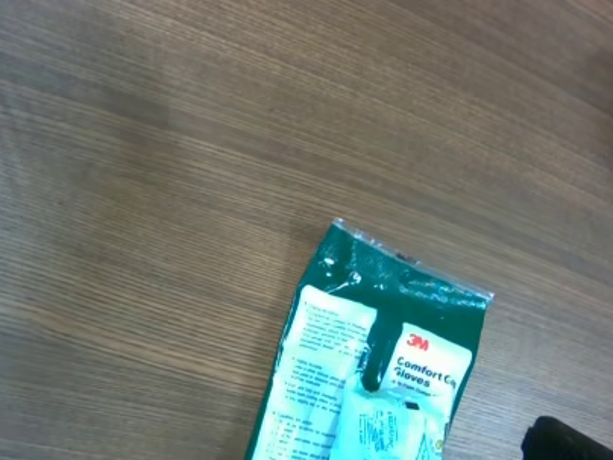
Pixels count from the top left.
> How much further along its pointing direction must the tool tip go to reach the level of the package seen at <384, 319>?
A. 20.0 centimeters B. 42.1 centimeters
A. 20.0 centimeters
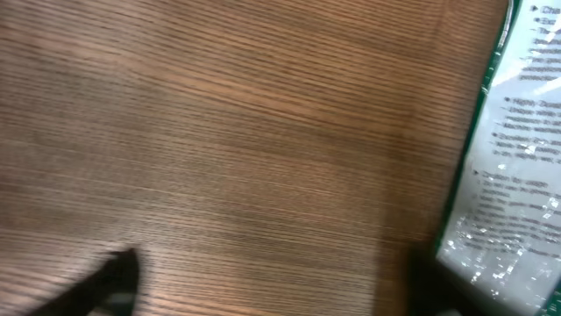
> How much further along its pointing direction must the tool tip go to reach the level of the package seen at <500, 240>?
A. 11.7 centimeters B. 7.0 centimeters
B. 7.0 centimeters
